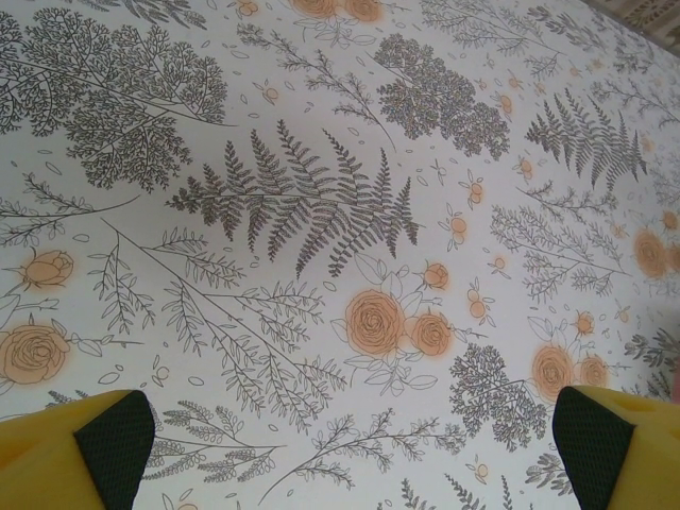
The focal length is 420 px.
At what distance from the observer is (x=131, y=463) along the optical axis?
0.087 metres

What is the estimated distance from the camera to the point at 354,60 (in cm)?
30.0

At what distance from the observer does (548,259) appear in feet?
1.068

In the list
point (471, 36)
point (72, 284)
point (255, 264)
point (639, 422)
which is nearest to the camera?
point (639, 422)

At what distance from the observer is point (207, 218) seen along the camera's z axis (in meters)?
0.233

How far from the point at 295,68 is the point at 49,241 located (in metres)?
0.182

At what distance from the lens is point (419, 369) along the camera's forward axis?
0.259m

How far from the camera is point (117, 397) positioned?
0.085m

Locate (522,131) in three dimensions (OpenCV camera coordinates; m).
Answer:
(0.152, -0.106, 0.350)

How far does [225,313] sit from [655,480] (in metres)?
0.195

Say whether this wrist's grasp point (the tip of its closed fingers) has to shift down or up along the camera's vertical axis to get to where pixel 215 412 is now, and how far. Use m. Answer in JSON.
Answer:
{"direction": "down", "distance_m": 0.046}

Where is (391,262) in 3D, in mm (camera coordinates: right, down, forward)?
(31, 5, 271)

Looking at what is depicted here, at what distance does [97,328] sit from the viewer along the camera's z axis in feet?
0.654

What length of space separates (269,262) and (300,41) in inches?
6.28

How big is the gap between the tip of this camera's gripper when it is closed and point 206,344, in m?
0.144

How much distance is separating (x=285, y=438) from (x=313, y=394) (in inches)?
1.06

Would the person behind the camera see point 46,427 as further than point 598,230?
No

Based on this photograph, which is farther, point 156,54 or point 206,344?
point 156,54

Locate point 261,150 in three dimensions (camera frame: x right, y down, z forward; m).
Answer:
(-0.050, -0.065, 0.255)

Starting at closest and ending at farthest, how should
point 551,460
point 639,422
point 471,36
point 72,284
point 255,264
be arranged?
point 639,422 → point 72,284 → point 255,264 → point 551,460 → point 471,36

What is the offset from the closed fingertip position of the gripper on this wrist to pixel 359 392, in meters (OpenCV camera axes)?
(0.008, 0.046, 0.148)

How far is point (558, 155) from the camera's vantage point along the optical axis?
0.360 metres

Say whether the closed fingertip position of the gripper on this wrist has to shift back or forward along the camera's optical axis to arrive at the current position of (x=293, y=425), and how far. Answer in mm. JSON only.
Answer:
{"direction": "forward", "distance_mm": 129}

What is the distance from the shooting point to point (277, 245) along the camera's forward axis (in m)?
0.244

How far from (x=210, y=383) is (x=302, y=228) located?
0.101 meters

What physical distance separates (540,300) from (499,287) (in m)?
0.039

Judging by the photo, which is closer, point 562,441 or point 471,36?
point 562,441
